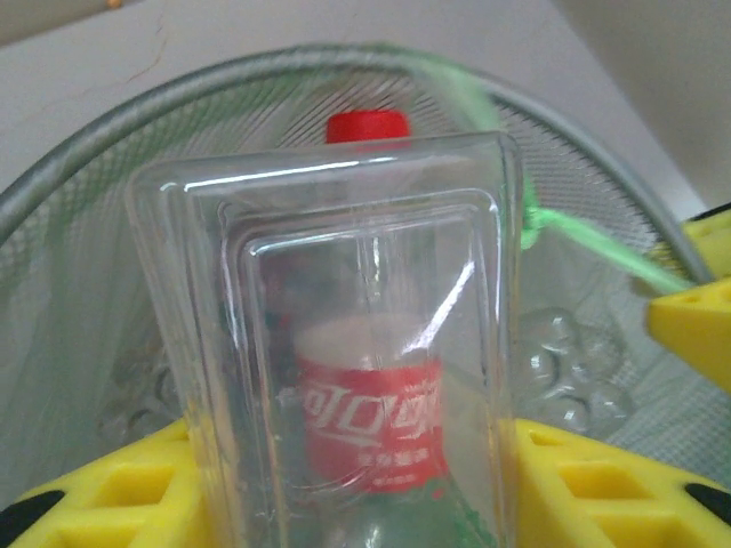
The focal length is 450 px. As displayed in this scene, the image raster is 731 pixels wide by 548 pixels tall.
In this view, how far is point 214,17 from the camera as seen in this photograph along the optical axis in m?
0.442

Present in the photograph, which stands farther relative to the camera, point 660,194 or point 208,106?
point 660,194

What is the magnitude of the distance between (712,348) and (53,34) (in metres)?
0.520

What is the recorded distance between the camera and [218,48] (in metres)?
0.436

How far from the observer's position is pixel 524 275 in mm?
190

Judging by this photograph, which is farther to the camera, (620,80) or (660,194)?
(620,80)

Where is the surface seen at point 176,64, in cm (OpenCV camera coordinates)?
(-17.9, -19.7, 42.1)

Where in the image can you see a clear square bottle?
(344,344)

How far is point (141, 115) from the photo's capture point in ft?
0.404

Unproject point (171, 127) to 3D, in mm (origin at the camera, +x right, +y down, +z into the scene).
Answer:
(-57, -43, 131)

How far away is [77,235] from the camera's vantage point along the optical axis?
0.128 metres

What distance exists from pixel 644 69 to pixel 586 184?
1.893ft

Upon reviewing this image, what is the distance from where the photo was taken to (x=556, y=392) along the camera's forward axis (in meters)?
0.182

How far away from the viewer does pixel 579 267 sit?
0.185 metres

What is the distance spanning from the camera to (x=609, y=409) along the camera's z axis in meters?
0.178

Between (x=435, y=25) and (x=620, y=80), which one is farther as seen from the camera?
(x=620, y=80)

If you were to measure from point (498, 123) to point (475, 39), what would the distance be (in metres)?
0.440

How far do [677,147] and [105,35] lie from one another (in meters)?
0.715
